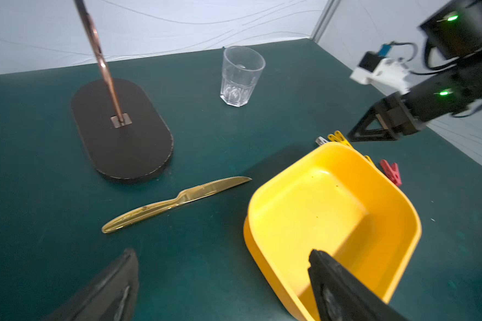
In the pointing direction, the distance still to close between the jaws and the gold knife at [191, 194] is 15.6 cm.
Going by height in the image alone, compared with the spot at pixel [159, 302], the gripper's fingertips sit higher.
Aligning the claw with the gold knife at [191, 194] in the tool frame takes 5.2 cm left and 8.0 cm down.
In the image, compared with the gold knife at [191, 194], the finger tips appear lower.
